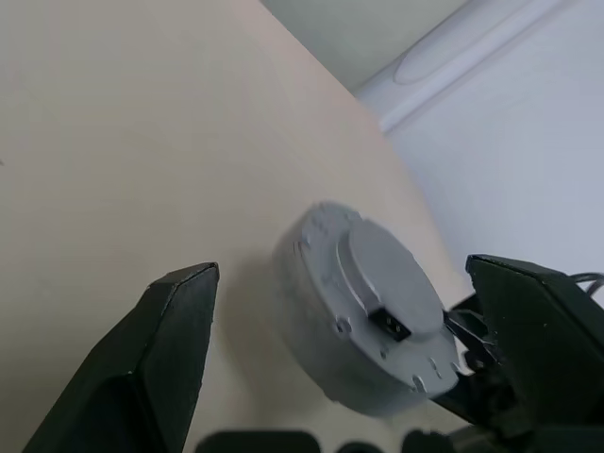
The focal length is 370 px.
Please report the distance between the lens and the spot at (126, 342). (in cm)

6.4 centimetres

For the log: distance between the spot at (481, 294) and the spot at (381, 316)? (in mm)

40 millimetres

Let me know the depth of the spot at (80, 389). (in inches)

2.3 inches

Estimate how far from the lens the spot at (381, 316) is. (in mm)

132 millimetres

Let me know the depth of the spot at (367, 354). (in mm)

119 millimetres

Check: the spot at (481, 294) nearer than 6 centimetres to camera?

no

